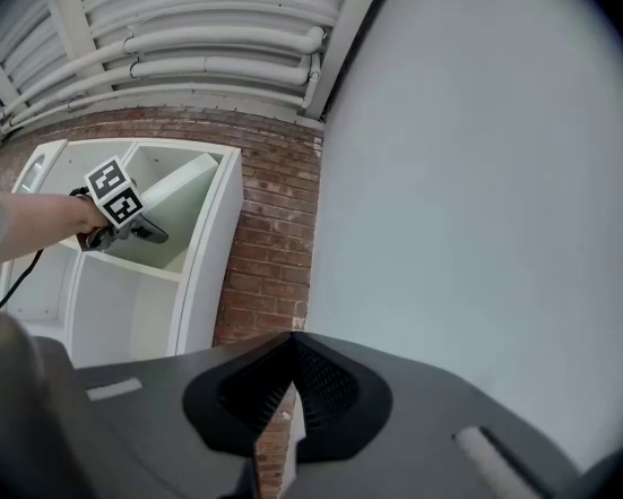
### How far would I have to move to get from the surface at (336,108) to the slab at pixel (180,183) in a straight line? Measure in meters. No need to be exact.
0.87

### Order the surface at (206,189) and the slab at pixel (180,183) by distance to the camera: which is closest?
slab at pixel (180,183)

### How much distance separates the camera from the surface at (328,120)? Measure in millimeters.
845

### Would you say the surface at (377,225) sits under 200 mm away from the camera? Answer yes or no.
no

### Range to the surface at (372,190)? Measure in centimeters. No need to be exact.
37

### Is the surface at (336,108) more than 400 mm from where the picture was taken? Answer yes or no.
yes

